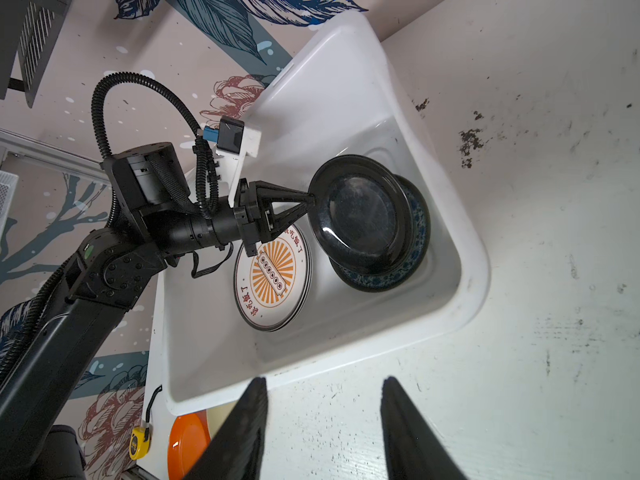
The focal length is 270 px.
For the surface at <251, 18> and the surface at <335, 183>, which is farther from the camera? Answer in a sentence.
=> I'd go with the surface at <251, 18>.
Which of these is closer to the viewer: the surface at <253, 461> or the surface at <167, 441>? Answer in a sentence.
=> The surface at <253, 461> is in front.
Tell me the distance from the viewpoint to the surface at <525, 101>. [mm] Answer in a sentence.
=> It's about 292 millimeters away.
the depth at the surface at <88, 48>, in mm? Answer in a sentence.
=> It's about 456 millimeters away.
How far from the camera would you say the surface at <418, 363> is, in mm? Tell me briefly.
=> 315 millimeters, roughly.
